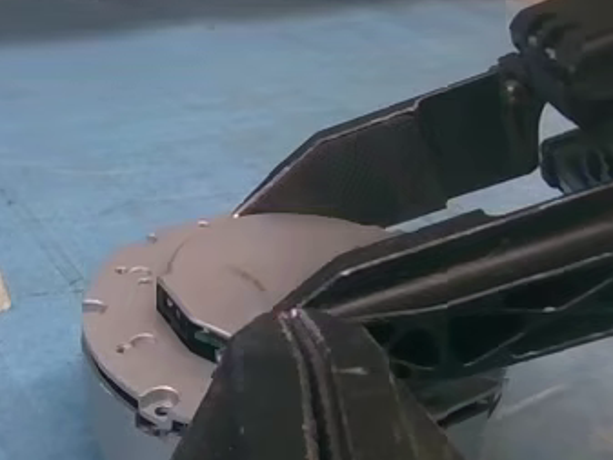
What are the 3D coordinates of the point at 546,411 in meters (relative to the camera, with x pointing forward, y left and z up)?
(0.189, -0.061, -0.047)

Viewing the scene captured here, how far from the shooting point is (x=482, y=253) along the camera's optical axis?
0.113m

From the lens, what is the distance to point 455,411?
136 mm

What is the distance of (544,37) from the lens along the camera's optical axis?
0.446ft

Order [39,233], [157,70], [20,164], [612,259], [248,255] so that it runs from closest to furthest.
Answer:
[612,259], [248,255], [39,233], [20,164], [157,70]

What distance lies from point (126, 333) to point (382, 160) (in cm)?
7.2

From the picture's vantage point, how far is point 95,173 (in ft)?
0.968

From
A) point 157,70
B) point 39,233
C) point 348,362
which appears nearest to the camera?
point 348,362

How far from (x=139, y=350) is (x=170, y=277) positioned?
1.8 cm

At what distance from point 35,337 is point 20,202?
90mm

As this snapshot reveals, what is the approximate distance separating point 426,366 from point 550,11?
7.0 centimetres

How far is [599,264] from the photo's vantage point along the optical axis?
0.110m

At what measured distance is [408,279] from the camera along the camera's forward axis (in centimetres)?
11.3

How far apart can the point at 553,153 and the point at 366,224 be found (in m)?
0.044

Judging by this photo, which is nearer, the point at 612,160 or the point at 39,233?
the point at 612,160

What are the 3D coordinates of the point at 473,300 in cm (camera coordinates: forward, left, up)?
(10.9, -2.4, -1.1)

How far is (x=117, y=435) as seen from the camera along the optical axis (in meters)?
0.133

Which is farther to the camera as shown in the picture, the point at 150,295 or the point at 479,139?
the point at 479,139

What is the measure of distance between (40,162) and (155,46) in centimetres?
20.4

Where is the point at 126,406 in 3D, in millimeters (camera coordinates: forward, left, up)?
(127, 33, -32)

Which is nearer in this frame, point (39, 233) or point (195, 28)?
point (39, 233)

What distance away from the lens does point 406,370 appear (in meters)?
0.116

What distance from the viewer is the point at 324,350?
0.085 m
